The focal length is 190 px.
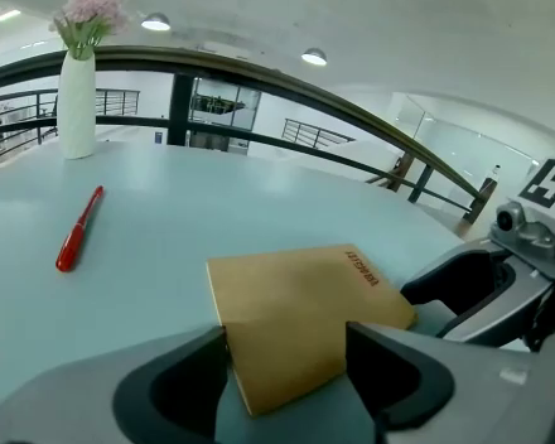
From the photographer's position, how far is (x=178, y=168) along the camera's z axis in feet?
1.09

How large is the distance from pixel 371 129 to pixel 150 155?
2.808ft

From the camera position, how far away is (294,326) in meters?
0.12

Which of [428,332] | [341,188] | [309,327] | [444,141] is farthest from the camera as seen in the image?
[444,141]

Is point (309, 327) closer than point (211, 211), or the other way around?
point (309, 327)

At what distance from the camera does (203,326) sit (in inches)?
4.45

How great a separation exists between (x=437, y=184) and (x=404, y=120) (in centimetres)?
170.2

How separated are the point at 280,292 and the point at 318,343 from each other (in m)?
0.05

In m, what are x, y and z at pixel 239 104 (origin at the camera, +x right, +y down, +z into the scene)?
(-1.462, -4.468, 6.606)

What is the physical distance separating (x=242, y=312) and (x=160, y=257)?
0.289 ft

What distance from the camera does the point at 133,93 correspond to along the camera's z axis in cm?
481.9

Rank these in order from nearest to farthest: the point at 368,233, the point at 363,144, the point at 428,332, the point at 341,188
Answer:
the point at 428,332 → the point at 368,233 → the point at 341,188 → the point at 363,144

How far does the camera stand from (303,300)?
14.4 cm

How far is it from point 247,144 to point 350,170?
6.16m

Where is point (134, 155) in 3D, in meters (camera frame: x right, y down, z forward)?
(-0.294, -0.140, 0.336)

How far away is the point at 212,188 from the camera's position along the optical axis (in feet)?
0.96

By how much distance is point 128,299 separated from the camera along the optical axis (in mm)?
109

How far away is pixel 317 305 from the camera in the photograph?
0.469 ft

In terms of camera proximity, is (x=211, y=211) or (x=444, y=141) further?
(x=444, y=141)

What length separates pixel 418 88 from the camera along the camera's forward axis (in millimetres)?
2532

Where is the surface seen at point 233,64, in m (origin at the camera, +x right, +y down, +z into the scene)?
(-0.139, -0.496, 0.507)

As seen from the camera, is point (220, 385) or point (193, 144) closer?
point (220, 385)

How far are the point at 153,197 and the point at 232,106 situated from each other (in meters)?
7.81
